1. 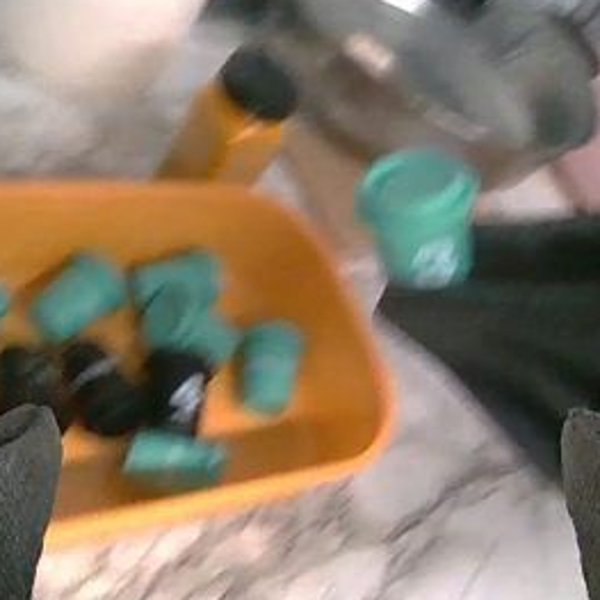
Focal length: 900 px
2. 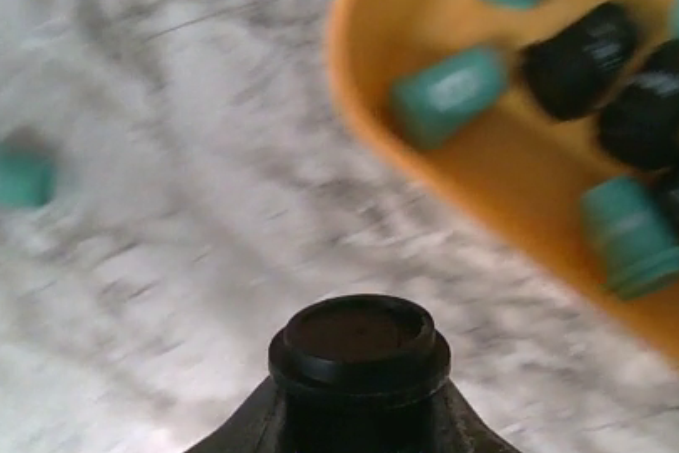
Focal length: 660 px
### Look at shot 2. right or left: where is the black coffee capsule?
right

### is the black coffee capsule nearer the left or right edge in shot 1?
left

